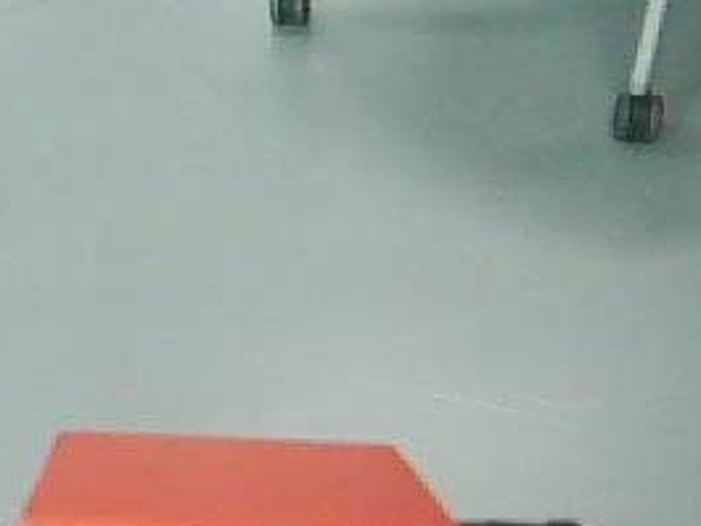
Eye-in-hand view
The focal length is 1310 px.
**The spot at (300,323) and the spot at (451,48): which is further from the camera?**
The spot at (451,48).

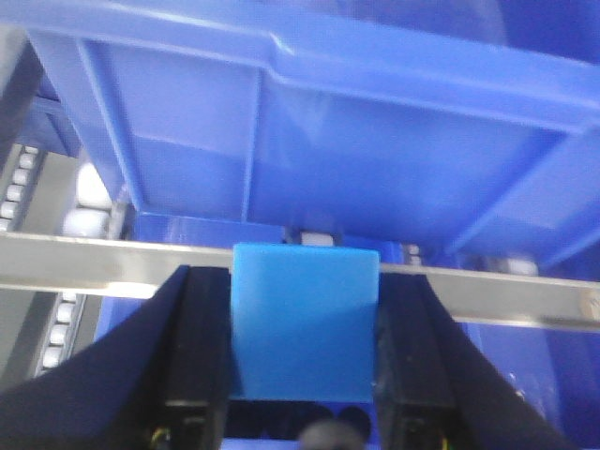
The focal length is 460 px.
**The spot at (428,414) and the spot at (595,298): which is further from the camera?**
The spot at (595,298).

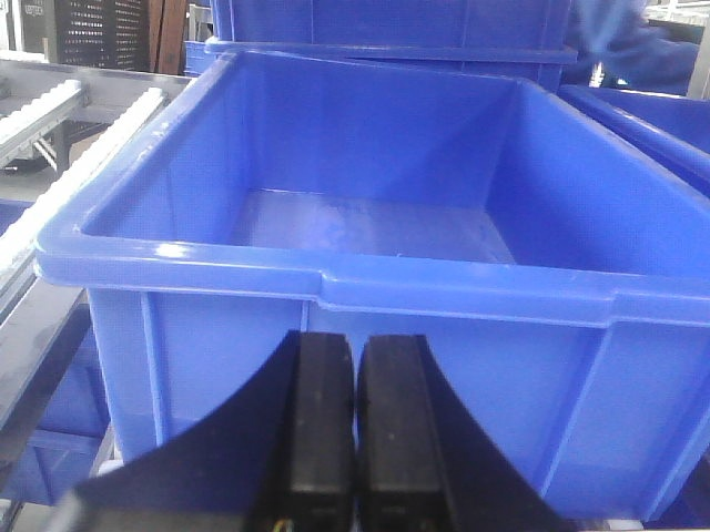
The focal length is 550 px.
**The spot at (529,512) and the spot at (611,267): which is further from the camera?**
The spot at (611,267).

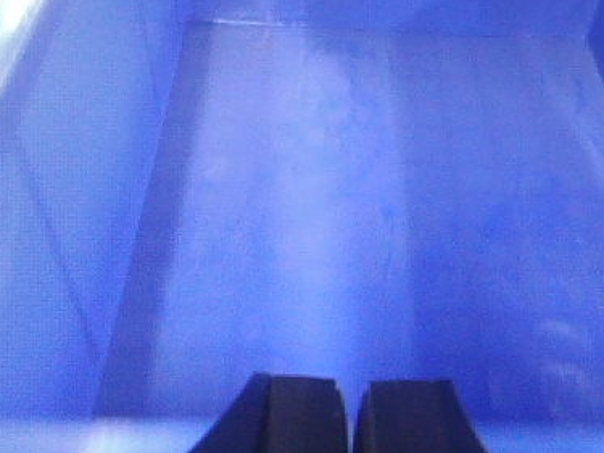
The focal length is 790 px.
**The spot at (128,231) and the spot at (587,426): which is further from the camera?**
The spot at (128,231).

